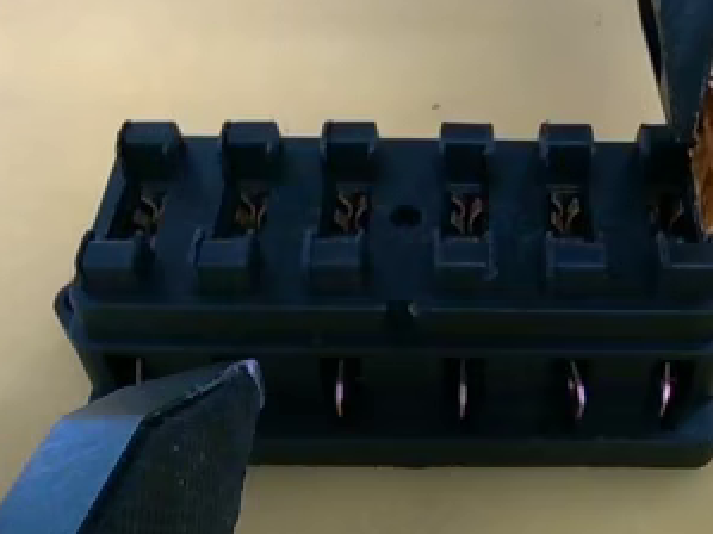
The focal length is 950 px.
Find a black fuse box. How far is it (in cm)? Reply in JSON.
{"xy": [466, 296], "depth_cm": 13.2}
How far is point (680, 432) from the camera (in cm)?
14.3
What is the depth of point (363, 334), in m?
0.135
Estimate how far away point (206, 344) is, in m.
0.136
